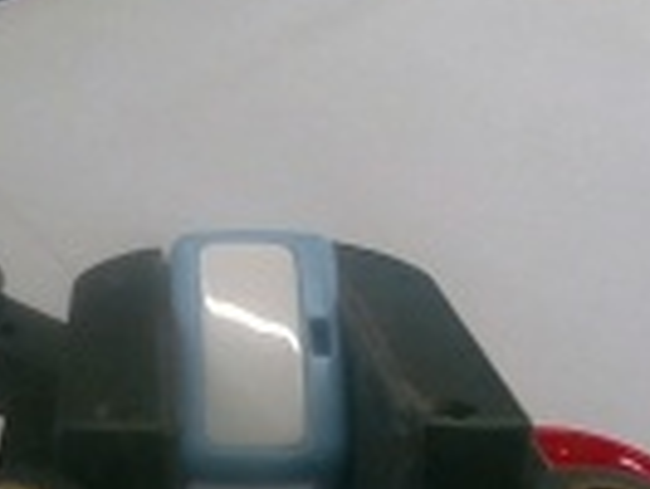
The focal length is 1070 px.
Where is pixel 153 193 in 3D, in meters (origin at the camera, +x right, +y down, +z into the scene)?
(-0.061, -0.018, 0.373)

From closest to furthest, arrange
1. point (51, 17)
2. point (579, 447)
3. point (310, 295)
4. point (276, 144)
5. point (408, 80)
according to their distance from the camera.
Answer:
point (310, 295), point (579, 447), point (276, 144), point (408, 80), point (51, 17)

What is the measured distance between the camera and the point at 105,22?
48.1 centimetres

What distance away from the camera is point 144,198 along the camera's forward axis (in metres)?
0.372

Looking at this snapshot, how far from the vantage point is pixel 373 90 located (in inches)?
16.26

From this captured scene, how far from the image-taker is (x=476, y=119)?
0.390 m

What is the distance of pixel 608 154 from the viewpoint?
0.366 m

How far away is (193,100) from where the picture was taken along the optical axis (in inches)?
16.55

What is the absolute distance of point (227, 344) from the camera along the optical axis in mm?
89

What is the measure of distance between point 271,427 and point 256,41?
0.382 m

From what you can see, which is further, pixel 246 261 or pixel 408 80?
pixel 408 80

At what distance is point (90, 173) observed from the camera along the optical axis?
1.266 feet

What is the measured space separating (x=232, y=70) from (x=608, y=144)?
150 mm

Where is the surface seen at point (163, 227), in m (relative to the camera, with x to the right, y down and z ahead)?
(-0.055, -0.006, 0.356)

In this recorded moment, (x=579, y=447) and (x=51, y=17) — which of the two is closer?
(x=579, y=447)

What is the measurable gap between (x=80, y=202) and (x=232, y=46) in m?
0.116

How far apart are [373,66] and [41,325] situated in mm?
263

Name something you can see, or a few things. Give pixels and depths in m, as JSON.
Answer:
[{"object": "blue-and-white container", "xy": [251, 359], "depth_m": 0.088}]
